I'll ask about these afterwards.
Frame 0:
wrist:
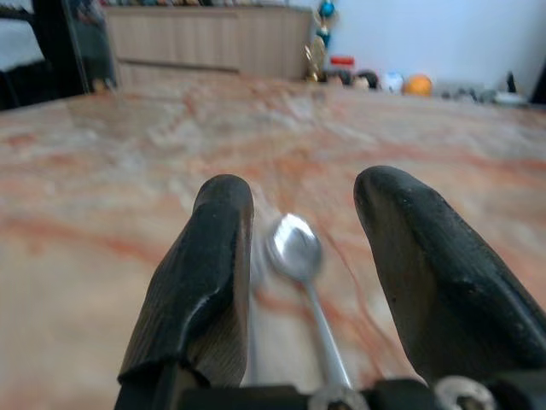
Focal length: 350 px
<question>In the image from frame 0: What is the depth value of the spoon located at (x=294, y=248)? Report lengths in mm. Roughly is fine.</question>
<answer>266 mm</answer>
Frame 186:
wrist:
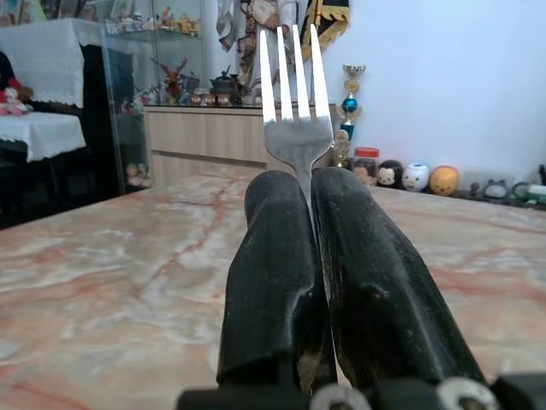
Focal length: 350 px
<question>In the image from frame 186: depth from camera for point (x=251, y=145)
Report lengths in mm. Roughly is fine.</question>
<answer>1150 mm</answer>
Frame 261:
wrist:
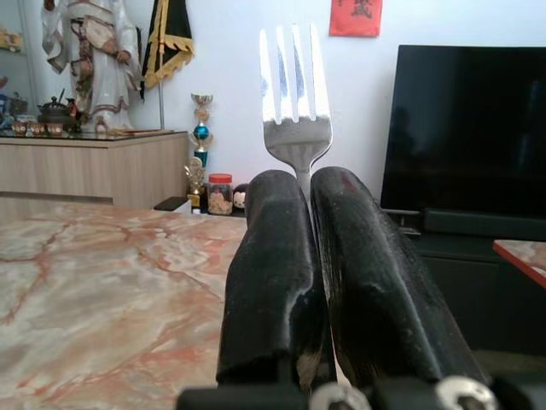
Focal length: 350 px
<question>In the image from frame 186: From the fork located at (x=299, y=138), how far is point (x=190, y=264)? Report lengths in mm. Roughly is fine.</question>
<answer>383 mm</answer>
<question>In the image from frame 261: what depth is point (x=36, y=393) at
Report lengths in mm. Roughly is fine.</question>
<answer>318 mm</answer>
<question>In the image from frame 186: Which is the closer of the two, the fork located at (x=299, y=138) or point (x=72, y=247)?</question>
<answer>the fork located at (x=299, y=138)</answer>
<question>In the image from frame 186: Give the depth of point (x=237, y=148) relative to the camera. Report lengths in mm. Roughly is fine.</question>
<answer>1183 mm</answer>
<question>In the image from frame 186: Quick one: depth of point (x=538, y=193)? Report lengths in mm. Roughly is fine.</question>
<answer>1200 mm</answer>
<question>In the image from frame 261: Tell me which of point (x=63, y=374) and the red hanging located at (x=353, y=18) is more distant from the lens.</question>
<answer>the red hanging located at (x=353, y=18)</answer>
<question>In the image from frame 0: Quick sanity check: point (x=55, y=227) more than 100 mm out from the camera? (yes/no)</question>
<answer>yes</answer>
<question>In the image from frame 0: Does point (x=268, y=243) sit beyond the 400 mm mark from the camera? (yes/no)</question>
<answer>no</answer>
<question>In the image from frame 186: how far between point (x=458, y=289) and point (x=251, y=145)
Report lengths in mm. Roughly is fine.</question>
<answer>846 mm</answer>
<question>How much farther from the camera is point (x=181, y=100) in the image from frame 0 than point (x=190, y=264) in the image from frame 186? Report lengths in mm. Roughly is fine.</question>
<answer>257 mm</answer>
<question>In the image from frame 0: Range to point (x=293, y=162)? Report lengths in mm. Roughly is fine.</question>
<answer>436 mm</answer>
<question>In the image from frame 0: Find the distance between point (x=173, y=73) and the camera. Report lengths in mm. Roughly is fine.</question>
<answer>1238 mm</answer>
